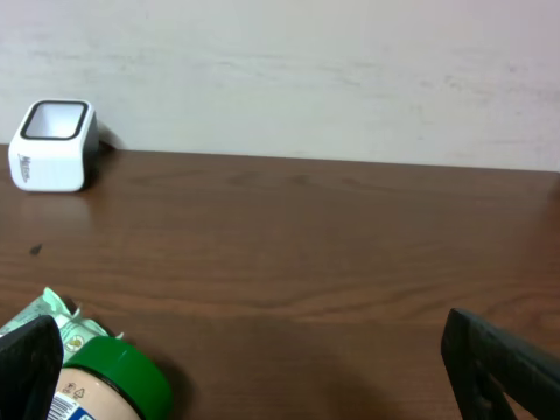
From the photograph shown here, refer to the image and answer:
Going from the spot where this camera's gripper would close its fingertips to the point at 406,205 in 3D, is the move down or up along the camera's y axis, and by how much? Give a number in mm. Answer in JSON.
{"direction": "up", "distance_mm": 40}

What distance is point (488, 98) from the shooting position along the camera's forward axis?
0.590 metres

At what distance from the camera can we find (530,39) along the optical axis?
1.813ft

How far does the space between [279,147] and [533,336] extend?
39.6 centimetres

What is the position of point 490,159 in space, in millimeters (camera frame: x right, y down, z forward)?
(339, -82, 643)

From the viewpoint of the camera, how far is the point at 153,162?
21.76 inches

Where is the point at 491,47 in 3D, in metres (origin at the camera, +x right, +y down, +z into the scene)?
(0.294, -0.228, 0.553)

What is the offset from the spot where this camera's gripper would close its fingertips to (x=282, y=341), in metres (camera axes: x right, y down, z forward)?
(0.011, 0.070, 0.208)

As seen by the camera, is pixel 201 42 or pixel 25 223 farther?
pixel 201 42

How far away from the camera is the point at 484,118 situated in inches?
23.81

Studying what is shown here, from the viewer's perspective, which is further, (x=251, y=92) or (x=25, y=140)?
(x=251, y=92)

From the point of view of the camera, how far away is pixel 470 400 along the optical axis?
0.089 meters

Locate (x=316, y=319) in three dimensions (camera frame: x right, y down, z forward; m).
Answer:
(0.031, 0.093, 0.327)

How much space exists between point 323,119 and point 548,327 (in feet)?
1.226

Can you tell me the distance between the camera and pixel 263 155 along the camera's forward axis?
606mm

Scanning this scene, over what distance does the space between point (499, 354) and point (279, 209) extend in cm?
39.9

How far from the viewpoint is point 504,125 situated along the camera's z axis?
615 mm

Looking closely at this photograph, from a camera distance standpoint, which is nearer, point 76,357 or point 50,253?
point 76,357

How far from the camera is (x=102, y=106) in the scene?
21.31 inches

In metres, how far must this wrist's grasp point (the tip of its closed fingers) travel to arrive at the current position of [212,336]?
0.219

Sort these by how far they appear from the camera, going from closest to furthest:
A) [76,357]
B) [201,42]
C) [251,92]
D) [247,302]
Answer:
1. [76,357]
2. [247,302]
3. [201,42]
4. [251,92]

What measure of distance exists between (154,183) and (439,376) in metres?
0.389

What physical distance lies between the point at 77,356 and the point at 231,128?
0.432 metres

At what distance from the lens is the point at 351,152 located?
61.4 cm

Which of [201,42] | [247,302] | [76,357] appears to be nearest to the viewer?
[76,357]

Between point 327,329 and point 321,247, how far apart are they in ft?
0.367

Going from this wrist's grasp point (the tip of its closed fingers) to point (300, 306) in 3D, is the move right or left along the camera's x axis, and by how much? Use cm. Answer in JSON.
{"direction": "right", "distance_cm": 2.6}
